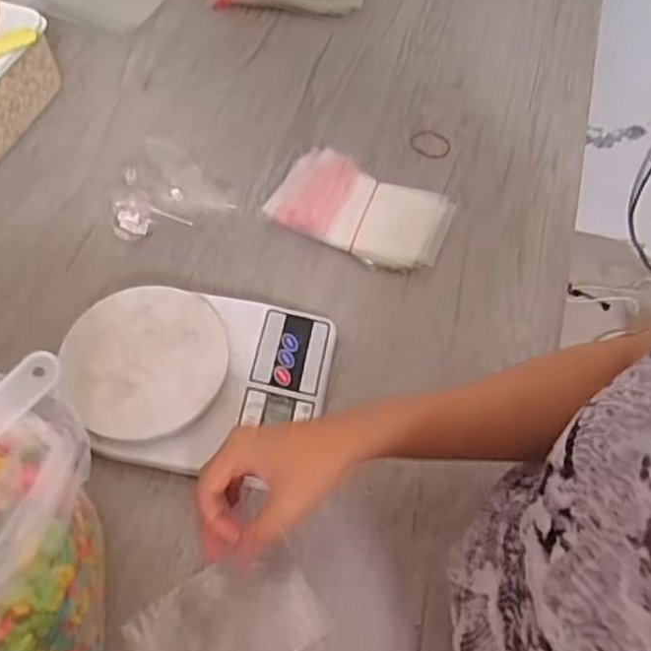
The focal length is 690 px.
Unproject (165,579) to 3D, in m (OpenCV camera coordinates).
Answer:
(-0.116, 0.183, 0.516)

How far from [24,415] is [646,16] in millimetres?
1188

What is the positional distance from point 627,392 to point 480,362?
0.31 m

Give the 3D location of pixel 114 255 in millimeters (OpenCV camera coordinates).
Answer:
(-203, -68, 654)

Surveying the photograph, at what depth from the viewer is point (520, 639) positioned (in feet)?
1.07

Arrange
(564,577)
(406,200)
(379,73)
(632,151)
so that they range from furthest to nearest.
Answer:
(632,151), (379,73), (406,200), (564,577)

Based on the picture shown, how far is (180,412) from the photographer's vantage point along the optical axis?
21.09 inches

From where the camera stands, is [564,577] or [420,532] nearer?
[564,577]

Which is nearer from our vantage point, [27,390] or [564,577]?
[564,577]

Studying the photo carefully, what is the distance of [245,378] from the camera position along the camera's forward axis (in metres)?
0.57

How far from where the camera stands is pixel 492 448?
465 millimetres

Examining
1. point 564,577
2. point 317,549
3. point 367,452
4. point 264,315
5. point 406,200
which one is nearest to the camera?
point 564,577

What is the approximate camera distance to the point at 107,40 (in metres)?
0.82

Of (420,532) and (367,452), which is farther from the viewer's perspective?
(420,532)

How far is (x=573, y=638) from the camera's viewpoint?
26.9 centimetres

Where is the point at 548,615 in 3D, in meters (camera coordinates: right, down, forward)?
(0.088, 0.114, 0.288)

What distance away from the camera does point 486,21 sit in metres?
0.90

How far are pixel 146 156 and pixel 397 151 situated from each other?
0.872 ft

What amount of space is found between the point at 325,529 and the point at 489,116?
1.599 ft

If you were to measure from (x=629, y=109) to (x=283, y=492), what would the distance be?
1159mm

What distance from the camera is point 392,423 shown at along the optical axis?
45.5cm

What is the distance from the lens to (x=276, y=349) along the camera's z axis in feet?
1.93

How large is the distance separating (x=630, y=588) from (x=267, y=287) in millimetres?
443
